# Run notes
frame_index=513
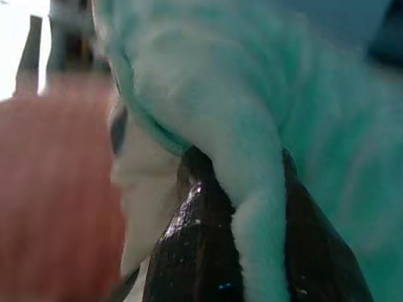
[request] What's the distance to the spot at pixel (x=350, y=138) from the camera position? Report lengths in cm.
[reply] About 11.6 centimeters.
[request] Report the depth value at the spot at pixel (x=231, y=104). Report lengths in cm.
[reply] About 7.4 centimeters.
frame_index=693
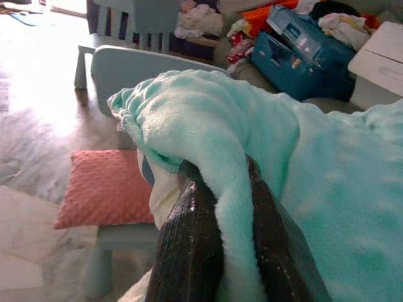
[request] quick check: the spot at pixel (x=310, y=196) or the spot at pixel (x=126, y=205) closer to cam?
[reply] The spot at pixel (x=310, y=196).
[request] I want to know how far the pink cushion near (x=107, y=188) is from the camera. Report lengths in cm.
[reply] About 64.9 centimeters.
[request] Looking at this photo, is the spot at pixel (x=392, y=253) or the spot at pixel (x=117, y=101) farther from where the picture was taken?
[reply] The spot at pixel (x=117, y=101).
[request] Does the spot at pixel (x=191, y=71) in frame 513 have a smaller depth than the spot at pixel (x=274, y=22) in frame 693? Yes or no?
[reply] Yes.
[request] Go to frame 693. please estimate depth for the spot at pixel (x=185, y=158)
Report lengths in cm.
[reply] About 7.8 centimeters.
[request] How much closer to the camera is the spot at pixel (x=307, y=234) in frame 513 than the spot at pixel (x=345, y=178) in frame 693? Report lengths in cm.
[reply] 4.9 centimeters.
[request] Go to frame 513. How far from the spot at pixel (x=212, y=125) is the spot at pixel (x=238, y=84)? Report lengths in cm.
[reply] About 1.8 centimeters.
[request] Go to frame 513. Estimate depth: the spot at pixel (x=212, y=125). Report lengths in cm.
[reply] About 7.1 centimeters.
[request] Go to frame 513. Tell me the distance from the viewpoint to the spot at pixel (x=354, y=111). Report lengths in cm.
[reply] About 12.0 centimeters.
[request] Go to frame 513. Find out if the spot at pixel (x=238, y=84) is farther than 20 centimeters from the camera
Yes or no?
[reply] No.
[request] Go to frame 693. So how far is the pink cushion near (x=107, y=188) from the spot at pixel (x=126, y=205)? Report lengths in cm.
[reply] About 6.9 centimeters.
